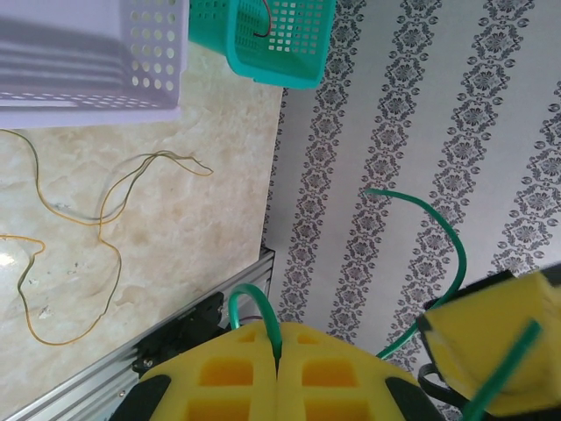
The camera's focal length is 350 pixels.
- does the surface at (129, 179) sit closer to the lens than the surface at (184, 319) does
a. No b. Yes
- b. Yes
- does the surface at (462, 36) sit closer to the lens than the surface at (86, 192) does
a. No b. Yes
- a. No
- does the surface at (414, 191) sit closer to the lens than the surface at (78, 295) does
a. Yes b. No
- b. No
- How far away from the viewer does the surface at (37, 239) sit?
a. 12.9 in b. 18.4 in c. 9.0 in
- a. 12.9 in
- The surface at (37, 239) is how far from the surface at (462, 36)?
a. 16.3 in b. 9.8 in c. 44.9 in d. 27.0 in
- d. 27.0 in
